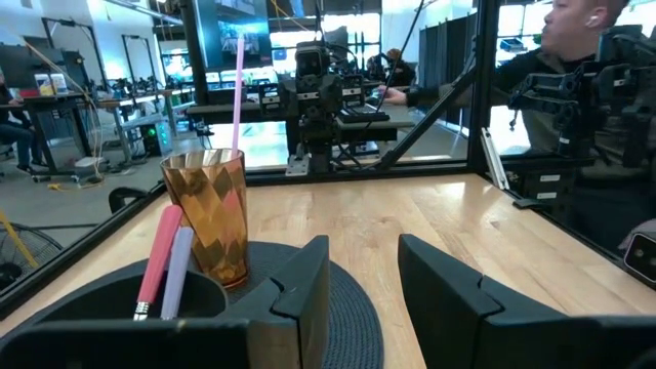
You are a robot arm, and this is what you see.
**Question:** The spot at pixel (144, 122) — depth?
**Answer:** It's about 4.38 m away.

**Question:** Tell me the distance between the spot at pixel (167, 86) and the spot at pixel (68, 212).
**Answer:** Roughly 2.65 m.

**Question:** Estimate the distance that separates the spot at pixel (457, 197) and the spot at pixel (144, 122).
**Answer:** Around 4.71 m.

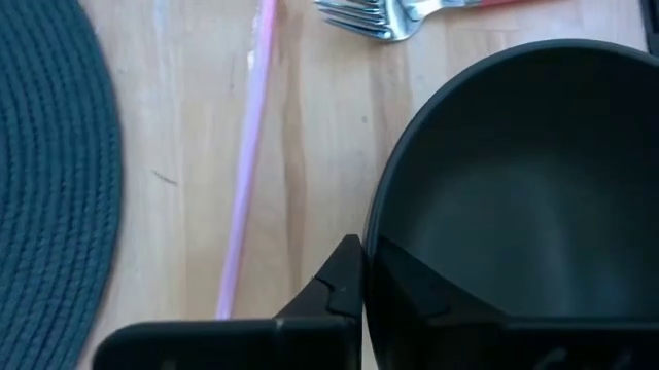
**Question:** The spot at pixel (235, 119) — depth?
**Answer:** It's about 0.16 m away.

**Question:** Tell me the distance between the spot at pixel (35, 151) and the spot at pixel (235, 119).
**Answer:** Roughly 0.08 m.

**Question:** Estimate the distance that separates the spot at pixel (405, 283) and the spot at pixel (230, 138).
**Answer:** Around 0.12 m.

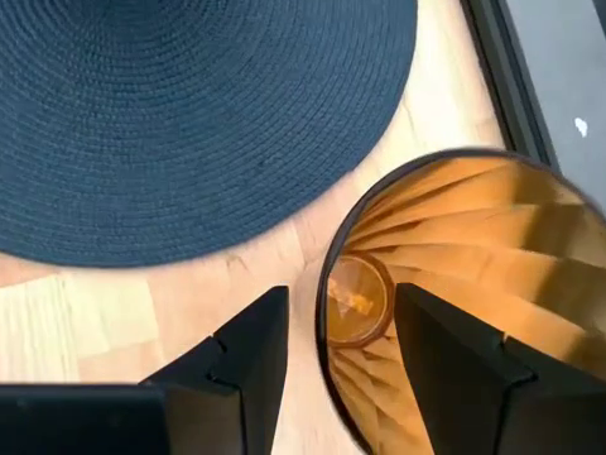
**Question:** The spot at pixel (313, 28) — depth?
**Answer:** It's about 0.28 m away.

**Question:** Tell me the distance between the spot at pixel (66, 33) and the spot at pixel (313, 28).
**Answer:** Roughly 0.16 m.

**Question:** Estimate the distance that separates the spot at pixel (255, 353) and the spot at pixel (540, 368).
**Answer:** Around 0.04 m.

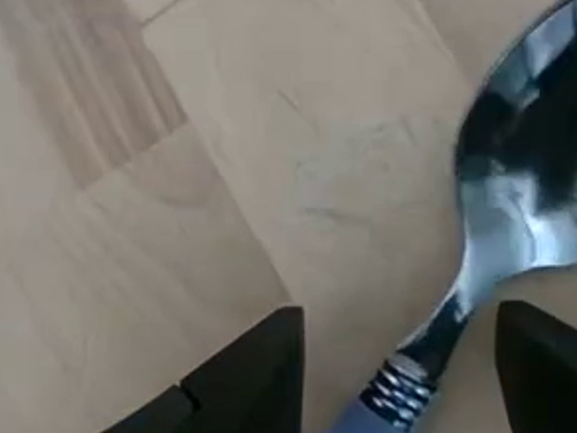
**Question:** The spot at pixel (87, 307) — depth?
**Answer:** It's about 0.12 m away.

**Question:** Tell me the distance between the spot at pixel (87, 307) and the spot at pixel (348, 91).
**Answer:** Roughly 0.06 m.

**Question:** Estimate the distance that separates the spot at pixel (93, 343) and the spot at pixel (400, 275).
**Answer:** Around 0.06 m.

